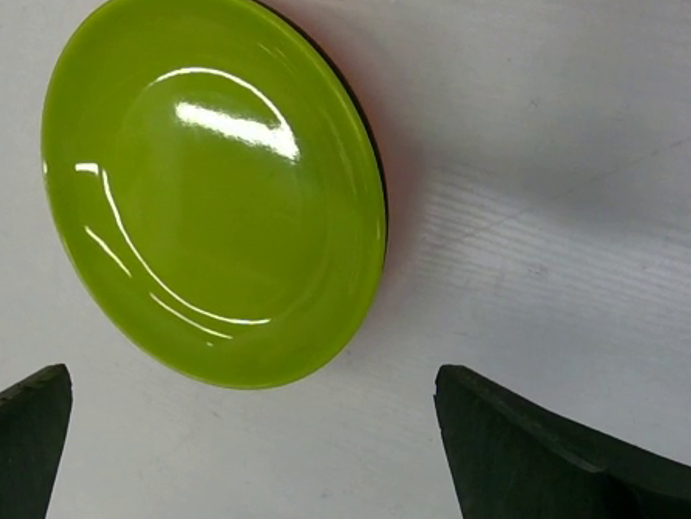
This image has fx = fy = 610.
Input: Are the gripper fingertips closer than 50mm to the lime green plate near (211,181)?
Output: no
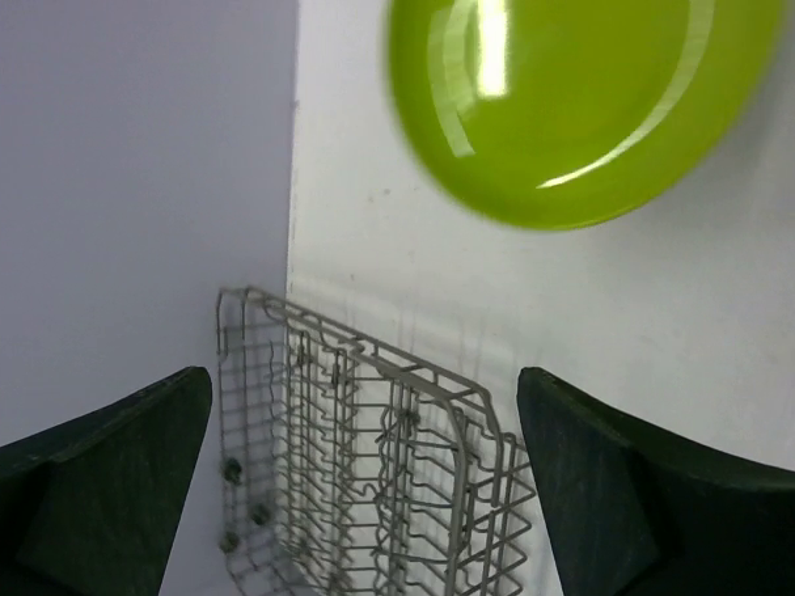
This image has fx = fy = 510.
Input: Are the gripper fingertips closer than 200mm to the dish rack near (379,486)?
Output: no
